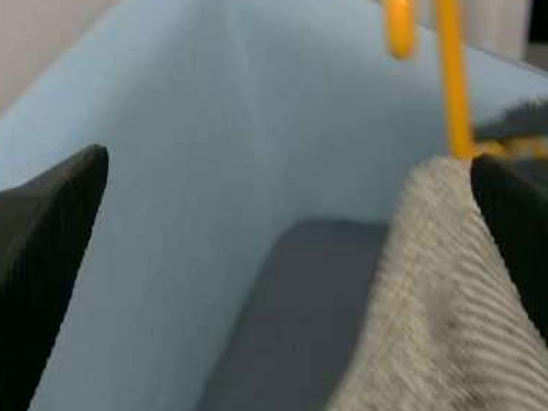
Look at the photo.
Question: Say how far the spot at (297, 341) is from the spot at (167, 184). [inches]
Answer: My estimate is 10.0 inches.

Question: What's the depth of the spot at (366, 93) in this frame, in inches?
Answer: 24.8 inches.

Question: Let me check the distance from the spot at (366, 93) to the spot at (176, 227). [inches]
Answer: The distance is about 11.4 inches.

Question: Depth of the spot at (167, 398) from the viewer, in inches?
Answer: I'd estimate 24.2 inches.

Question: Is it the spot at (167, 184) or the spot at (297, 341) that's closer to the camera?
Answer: Should be the spot at (167, 184).

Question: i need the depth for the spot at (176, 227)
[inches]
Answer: Approximately 23.5 inches.

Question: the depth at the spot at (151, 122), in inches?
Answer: 21.6 inches, roughly.

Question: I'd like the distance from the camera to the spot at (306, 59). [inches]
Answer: The spot at (306, 59) sits about 25.2 inches away.

